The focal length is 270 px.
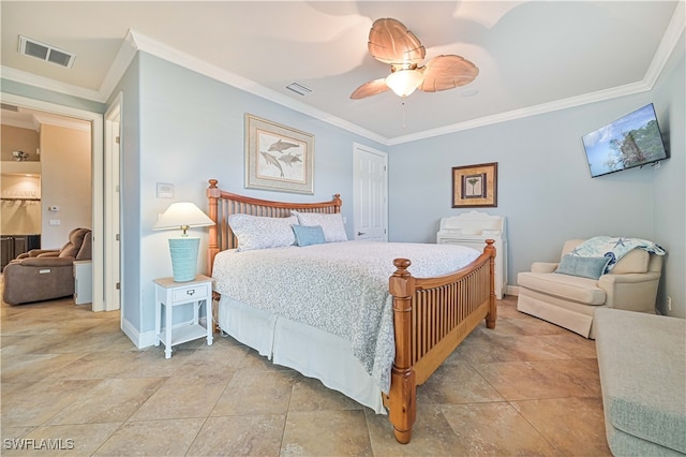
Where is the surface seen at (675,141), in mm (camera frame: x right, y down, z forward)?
(3080, -808, 2506)

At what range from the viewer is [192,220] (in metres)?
2.39

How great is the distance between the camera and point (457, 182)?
15.4ft

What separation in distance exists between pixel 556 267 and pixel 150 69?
4.99 meters

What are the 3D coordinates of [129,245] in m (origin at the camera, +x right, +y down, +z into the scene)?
(-2.10, 0.16, 2.66)

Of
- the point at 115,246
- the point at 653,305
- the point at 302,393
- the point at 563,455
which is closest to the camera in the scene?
the point at 563,455

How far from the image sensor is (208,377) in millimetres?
1981

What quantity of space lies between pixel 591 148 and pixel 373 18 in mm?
3191

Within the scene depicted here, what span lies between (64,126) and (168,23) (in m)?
4.54

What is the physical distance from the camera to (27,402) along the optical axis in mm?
1669

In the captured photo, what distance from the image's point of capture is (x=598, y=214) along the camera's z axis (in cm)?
353

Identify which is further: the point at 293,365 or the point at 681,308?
the point at 681,308

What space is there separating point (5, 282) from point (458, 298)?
5.46 metres

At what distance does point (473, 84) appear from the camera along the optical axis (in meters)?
3.17

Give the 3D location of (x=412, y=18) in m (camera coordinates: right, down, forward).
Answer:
(0.54, -1.63, 2.11)

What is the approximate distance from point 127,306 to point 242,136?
215cm

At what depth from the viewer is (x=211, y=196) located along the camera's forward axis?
9.07 feet

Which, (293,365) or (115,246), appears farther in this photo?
(115,246)

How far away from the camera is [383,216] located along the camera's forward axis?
5.46 m

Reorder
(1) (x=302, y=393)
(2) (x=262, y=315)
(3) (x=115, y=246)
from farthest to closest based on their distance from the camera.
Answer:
(3) (x=115, y=246)
(2) (x=262, y=315)
(1) (x=302, y=393)

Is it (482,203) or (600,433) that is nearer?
(600,433)

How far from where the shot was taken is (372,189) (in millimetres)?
5199

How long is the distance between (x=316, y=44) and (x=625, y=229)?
419 cm
